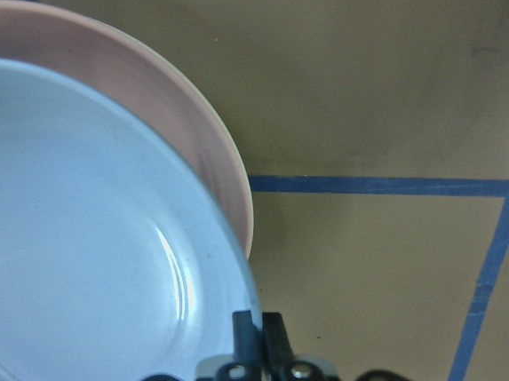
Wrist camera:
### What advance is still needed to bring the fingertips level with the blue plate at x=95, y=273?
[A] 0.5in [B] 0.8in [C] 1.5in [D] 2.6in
[C]

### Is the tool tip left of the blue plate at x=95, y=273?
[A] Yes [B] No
[B]

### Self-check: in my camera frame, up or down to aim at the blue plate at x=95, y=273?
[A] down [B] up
[B]

